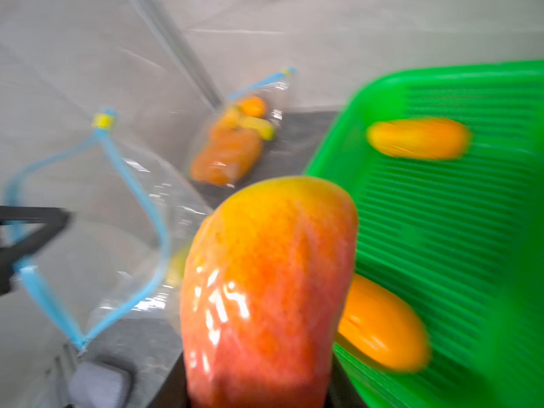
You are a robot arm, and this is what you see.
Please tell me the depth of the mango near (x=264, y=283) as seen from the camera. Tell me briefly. 5.7 cm, roughly.
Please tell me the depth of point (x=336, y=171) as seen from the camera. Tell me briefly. 34.0 cm, roughly.
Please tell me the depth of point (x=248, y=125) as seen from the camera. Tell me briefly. 53.7 cm, roughly.
